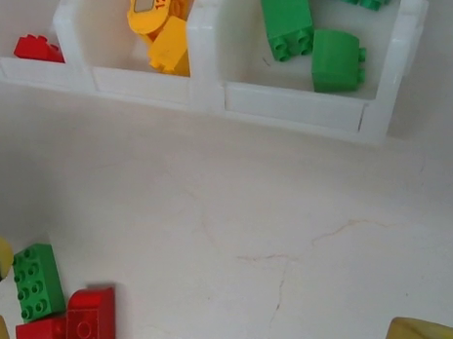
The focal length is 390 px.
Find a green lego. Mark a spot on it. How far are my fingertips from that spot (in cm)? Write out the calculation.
Where the fingertips would meet: pixel (196, 335), depth ≈ 9.4 cm
Green lego: pixel (287, 16), depth ≈ 26.7 cm
Forward = object depth - fingertip depth = 26.7 - 9.4 = 17.3 cm
Right of the fingertips ≈ 6.6 cm
Down from the fingertips ≈ -16.2 cm
Total distance = √(forward² + right² + down²) = √(17.3² + 6.6² + (-16.2)²) = 24.6 cm
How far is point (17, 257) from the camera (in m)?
0.340
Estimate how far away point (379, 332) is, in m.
0.237
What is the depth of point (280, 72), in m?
0.295
